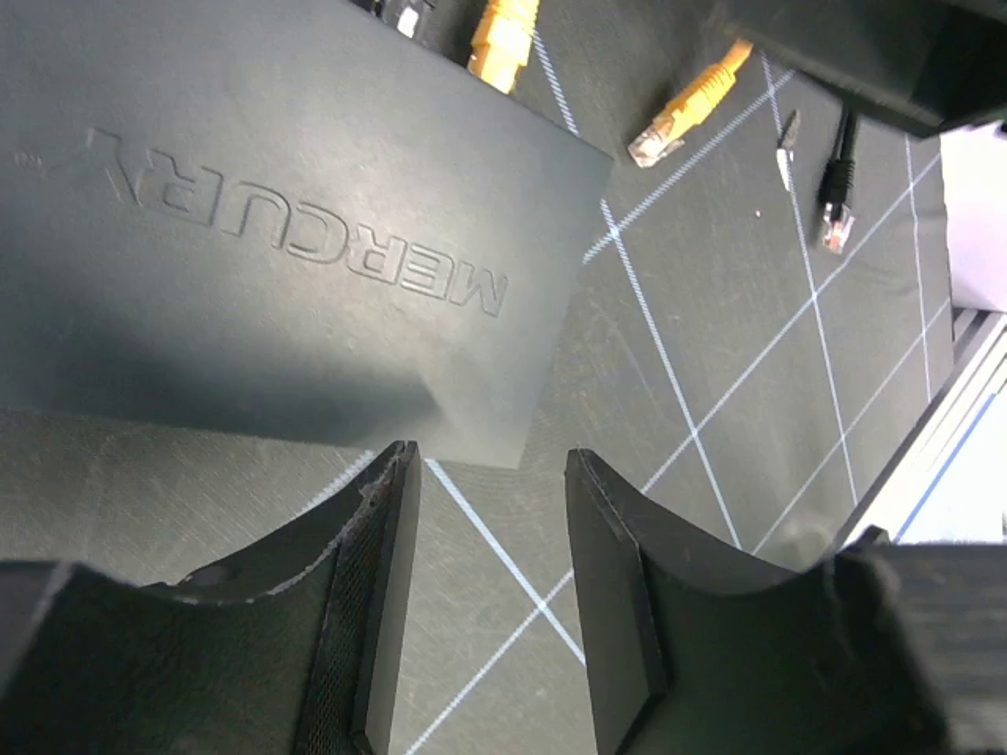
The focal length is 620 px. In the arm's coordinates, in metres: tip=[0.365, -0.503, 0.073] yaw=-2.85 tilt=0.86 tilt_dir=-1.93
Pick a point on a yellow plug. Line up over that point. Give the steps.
Yellow plug: pixel (501, 43)
Where the gripper would land: (435, 428)
Offset right in the picture ≈ 0.023 m
Offset up in the picture ≈ 0.102 m
Picture right, in the arm's axes = (cos(yaw), sin(yaw)) = (cos(-2.85), sin(-2.85)) = (-0.958, -0.287)
Picture up, in the arm's axes = (-sin(yaw), cos(yaw)) = (0.287, -0.958)
Move = offset right × picture right + offset up × picture up = 0.023 × (-0.958, -0.287) + 0.102 × (0.287, -0.958) = (0.007, -0.104) m
Goal = tip + move = (0.365, -0.503) + (0.007, -0.104) = (0.372, -0.607) m
Distance to move = √(0.007² + (-0.104)²) = 0.104 m
Lined up already (within 0.02 m)? 0.104 ≥ 0.02, so no
